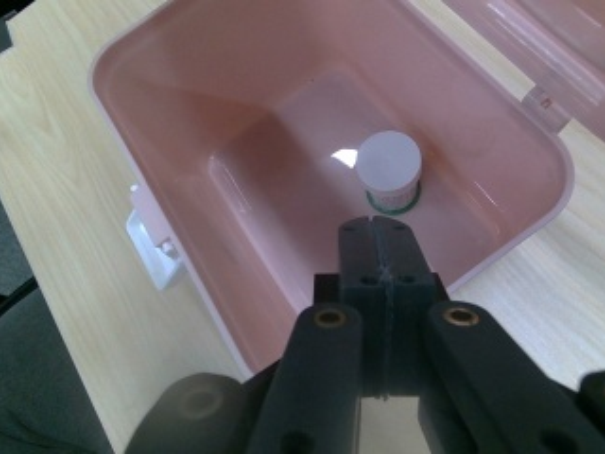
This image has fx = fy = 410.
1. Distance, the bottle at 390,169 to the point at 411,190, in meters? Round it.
0.02 m
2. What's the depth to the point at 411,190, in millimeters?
260 mm
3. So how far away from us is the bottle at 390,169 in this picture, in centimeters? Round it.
25 cm
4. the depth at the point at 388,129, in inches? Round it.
12 in
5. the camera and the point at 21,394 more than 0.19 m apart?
Yes
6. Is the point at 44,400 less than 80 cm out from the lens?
Yes
